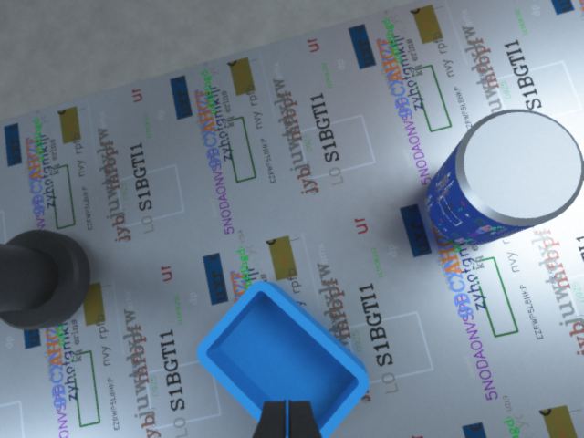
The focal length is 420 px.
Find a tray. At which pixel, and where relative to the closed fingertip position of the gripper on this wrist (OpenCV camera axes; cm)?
[282, 358], offset (-0.7, 6.1, 22.9)

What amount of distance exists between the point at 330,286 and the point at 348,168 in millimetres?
106

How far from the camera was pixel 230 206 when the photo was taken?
387 millimetres

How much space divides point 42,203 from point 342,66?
31.9 centimetres

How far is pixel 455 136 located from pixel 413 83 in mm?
62

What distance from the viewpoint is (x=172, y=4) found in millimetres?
1232

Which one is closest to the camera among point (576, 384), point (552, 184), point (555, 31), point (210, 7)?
point (552, 184)

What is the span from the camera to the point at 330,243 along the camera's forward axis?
1.213 feet

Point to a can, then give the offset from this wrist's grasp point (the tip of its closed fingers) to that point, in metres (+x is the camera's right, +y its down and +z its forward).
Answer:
(505,178), offset (0.129, -0.080, 0.127)

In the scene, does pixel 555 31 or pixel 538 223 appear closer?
pixel 538 223

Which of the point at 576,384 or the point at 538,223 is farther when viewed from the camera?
the point at 576,384

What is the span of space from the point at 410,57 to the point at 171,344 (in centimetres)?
33.7

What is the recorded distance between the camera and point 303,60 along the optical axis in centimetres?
40.3

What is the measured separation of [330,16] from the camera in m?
1.160

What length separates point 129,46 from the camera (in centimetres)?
122.7

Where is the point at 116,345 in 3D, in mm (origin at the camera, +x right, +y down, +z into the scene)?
(-157, 113, 379)

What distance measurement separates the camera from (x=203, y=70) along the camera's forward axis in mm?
415

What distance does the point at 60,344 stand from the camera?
1.264ft

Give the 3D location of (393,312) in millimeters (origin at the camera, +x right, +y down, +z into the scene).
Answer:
(85, 78, 353)
